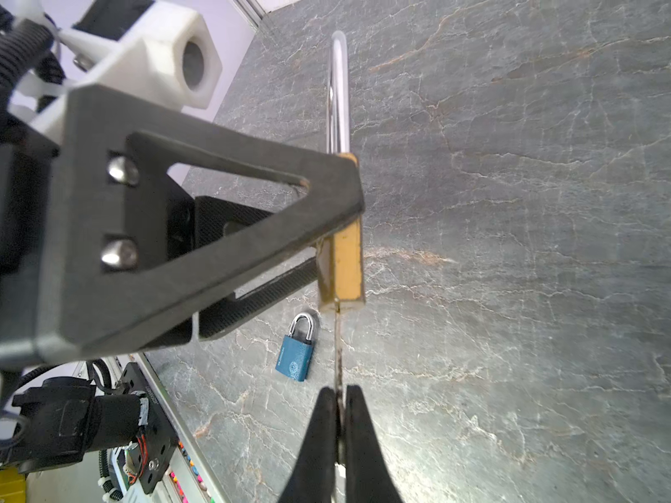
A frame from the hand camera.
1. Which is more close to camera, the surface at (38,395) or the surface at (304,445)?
surface at (304,445)
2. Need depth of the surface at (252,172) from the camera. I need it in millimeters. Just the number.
85
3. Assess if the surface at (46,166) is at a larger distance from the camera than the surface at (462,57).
nope
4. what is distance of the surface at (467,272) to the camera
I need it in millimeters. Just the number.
238
